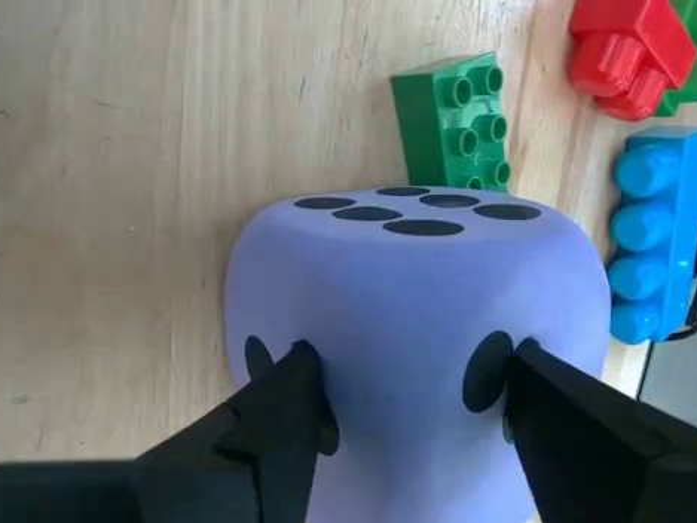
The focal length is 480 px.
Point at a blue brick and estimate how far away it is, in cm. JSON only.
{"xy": [662, 173], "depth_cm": 24.0}
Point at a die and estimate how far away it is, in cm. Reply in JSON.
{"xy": [413, 277], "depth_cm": 8.9}
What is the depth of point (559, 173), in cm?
21.5
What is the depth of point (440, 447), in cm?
8.8
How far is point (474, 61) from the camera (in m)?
0.15
